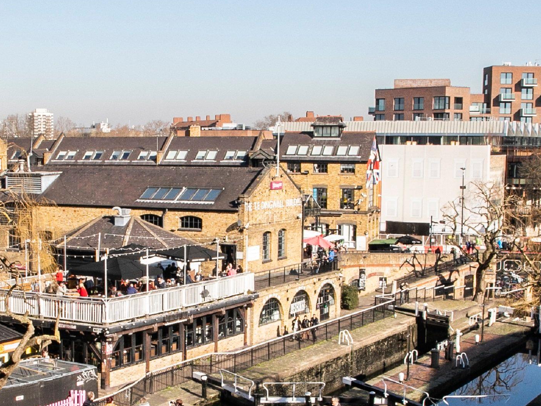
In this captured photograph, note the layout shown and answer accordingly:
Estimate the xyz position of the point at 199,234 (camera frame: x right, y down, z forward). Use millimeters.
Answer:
(-3197, 1438, 44735)

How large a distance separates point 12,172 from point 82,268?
1816cm

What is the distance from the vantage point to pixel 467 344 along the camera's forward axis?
47787 mm

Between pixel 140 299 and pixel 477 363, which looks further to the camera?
pixel 477 363

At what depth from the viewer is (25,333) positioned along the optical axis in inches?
1253

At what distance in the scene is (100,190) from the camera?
1896 inches

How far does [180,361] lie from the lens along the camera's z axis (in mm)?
36290

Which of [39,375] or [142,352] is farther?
[142,352]

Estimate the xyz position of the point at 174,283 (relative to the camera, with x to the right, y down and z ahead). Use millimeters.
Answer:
(-3640, 3068, 37424)

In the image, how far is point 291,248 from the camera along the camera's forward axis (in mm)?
48670

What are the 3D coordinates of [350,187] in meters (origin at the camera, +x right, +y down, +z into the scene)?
(5.39, -0.98, 69.09)

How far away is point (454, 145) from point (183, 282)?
4006 centimetres

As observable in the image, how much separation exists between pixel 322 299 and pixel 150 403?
1705 cm

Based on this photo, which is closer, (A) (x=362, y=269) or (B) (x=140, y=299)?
(B) (x=140, y=299)

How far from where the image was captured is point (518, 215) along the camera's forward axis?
2665 inches

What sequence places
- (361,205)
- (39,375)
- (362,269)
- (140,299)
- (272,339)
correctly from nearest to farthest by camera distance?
(39,375), (140,299), (272,339), (362,269), (361,205)

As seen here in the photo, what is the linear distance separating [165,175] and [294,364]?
44.4 ft

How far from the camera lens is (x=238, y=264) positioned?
43959mm

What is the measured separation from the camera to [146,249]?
37240 mm

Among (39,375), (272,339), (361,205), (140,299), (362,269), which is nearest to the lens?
(39,375)

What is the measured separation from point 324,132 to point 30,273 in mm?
39208

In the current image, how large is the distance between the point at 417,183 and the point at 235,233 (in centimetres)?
3156

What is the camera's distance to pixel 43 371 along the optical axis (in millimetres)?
28553
